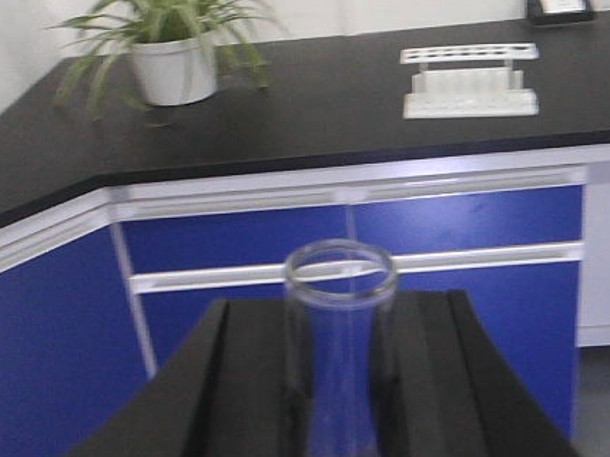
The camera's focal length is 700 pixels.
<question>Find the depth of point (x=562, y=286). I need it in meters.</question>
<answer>1.226</answer>
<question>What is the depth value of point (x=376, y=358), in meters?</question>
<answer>0.100</answer>
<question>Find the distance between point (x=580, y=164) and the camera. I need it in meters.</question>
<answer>1.106</answer>
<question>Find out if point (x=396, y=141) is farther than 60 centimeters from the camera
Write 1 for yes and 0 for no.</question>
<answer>1</answer>
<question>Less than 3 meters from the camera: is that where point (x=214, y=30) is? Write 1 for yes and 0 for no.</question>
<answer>1</answer>
